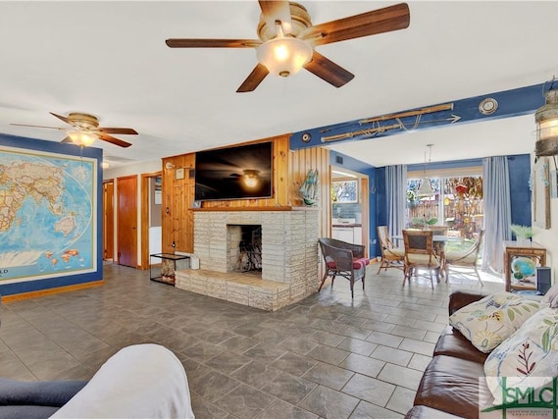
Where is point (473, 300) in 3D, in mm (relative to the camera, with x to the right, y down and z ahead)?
(1456, 687, 2214)

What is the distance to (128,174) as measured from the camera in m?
6.62

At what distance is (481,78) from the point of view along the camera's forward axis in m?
2.50

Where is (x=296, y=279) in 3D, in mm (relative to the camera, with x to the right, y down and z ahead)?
(242, 990, 4055)

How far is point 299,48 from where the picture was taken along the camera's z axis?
1.43m

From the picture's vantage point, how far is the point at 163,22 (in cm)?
168

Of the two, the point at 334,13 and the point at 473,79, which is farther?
the point at 473,79

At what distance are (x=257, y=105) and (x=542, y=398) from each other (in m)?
2.92

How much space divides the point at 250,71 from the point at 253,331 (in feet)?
8.19

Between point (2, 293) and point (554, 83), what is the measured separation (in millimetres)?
6750

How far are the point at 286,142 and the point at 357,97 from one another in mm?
1439

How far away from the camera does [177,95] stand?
2727mm

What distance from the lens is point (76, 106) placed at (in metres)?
2.91

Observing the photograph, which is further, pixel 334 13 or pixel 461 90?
pixel 461 90

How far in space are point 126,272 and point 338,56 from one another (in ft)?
19.2

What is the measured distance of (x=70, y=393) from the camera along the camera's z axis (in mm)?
1106

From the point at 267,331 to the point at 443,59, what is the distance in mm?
2867

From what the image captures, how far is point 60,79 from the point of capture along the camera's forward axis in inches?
92.1

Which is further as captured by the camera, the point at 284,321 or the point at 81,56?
the point at 284,321

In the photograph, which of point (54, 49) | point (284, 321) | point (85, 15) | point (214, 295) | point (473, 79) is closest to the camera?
point (85, 15)

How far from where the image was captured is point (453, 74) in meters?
2.42

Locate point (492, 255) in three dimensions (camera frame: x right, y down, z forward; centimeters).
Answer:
(435, 94, 603)

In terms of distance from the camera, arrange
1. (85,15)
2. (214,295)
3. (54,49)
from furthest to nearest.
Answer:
(214,295)
(54,49)
(85,15)
